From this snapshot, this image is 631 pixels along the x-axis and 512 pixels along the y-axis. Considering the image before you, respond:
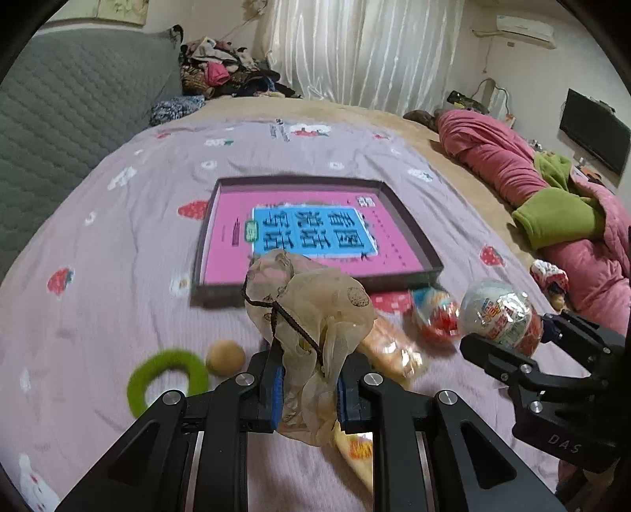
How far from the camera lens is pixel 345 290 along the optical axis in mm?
96

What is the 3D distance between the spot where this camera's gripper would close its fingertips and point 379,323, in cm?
11.9

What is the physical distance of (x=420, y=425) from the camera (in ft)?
0.207

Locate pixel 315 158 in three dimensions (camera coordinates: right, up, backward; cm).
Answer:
(0.8, 25.1, -51.1)

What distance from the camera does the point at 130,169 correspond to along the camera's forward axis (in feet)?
1.379

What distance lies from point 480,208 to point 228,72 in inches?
68.62

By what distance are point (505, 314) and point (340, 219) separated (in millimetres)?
296

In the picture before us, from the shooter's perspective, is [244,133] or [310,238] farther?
[244,133]

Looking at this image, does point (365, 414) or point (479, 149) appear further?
point (479, 149)

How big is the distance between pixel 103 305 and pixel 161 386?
0.438 feet

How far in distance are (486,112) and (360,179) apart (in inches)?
128.27

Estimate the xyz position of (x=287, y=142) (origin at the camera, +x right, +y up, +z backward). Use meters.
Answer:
(-0.063, 0.335, -0.576)

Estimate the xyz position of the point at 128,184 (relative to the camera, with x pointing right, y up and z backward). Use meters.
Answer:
(-0.383, 0.178, -0.381)

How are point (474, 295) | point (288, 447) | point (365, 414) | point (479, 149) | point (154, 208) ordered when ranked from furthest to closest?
point (479, 149) > point (154, 208) > point (288, 447) > point (474, 295) > point (365, 414)

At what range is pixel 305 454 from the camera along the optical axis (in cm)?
15.2

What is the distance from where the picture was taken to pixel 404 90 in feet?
6.883

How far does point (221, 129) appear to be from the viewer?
0.626 meters

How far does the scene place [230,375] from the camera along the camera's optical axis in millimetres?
193

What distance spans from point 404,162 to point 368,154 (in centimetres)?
11.1

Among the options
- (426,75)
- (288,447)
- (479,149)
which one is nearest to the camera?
(288,447)

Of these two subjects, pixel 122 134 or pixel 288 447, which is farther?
pixel 122 134

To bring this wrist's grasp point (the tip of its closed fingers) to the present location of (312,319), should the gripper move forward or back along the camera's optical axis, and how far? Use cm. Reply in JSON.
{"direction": "back", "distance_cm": 3.9}

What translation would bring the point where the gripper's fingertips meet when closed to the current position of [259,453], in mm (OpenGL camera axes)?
(-41, -110, -18)

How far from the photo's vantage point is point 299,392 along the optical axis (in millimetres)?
87

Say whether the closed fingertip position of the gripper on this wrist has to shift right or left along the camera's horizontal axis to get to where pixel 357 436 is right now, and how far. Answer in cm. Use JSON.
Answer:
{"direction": "right", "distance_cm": 3.3}

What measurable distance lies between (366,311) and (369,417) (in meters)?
0.042

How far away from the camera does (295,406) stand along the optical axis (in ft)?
0.287
